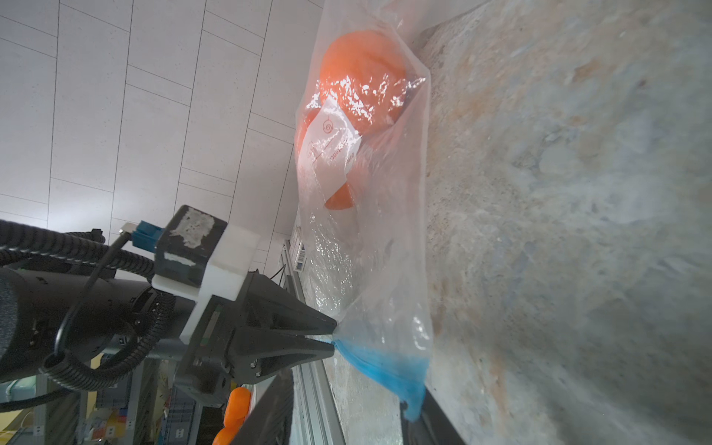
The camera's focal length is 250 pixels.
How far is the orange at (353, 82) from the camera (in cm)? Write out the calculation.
True span ≈ 8.1 cm
Opposite edges: (319, 82), (406, 82)
Span in the image = 406 − 319 = 87 px
Depth = focal length × true span / span in the image = 250 × 8.1 / 87 = 23.3 cm
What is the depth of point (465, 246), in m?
0.14
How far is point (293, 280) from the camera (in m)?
0.52
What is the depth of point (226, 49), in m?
0.59
